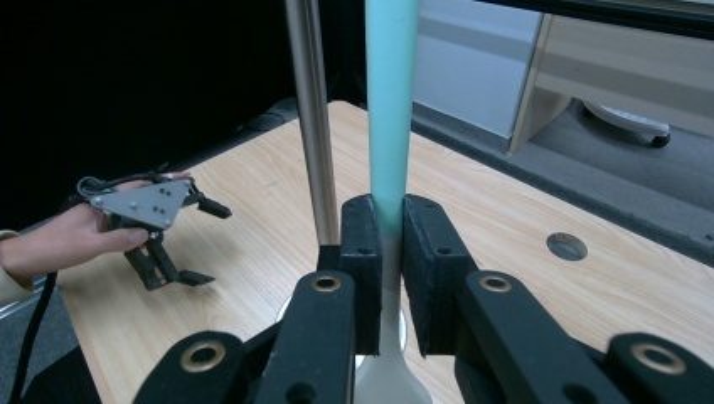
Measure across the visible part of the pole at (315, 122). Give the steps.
Physical size ≈ 1.8 cm
Opposite edges: (299, 124), (328, 121)
Size in pixels = √((328 - 299)² + (124 - 121)²) = 29 px
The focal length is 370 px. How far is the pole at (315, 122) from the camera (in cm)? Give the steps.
Depth = focal length × physical size / size in pixels = 370 × 1.8 / 29 = 23.0 cm
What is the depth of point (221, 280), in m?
0.468
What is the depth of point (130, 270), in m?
0.487
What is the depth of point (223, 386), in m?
0.049
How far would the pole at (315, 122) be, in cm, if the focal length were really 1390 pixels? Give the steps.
Depth = focal length × physical size / size in pixels = 1390 × 1.8 / 29 = 86.3 cm
